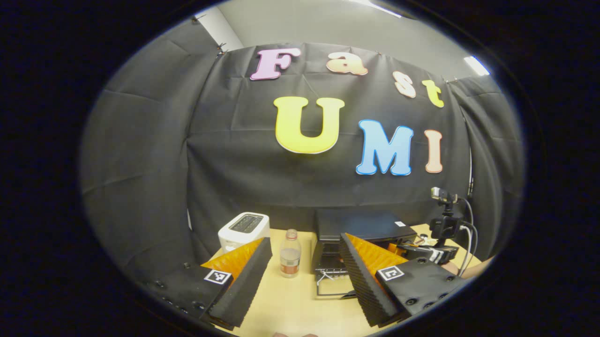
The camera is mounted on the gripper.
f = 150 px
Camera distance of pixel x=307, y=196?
76.2cm.
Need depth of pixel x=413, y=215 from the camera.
74.5cm.
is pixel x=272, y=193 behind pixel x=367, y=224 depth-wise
Yes.
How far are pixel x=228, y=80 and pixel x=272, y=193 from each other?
84.1cm.
